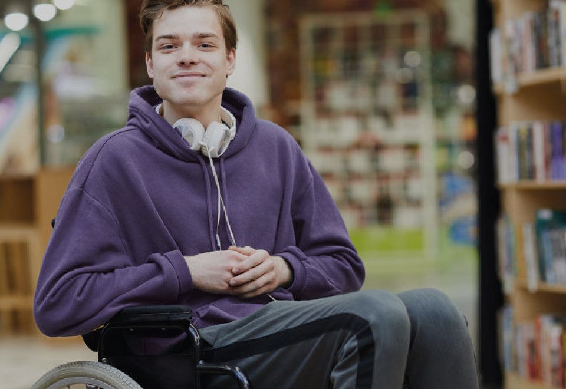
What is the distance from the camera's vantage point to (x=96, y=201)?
283 centimetres

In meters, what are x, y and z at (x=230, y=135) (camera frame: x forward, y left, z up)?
(3.15, 0.11, 0.12)

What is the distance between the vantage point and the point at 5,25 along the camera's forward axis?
11.3m

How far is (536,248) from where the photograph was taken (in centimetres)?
605

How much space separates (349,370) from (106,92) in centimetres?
1082

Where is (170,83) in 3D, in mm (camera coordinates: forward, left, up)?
(3047, 225, 220)

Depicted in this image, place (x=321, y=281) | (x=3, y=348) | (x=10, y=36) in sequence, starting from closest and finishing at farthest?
(x=321, y=281) < (x=3, y=348) < (x=10, y=36)

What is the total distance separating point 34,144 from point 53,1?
3.86ft

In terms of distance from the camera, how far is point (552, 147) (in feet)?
19.4

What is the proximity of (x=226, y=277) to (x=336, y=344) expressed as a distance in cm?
39

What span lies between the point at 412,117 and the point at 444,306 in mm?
14588

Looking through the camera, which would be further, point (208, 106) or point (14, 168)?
point (14, 168)

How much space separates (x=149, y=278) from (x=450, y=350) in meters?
0.57

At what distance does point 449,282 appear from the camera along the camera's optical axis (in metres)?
13.3

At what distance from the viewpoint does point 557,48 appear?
19.1ft

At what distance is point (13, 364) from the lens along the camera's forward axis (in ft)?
25.6

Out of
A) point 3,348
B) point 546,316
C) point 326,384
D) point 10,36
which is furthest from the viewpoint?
point 10,36

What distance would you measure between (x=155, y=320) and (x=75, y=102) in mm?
9711

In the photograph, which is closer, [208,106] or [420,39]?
[208,106]

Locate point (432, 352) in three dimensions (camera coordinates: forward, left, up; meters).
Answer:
(2.64, -0.26, -0.27)

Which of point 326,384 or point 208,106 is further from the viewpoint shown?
point 208,106

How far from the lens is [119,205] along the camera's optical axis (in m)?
2.90

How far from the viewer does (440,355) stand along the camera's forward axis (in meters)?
2.64
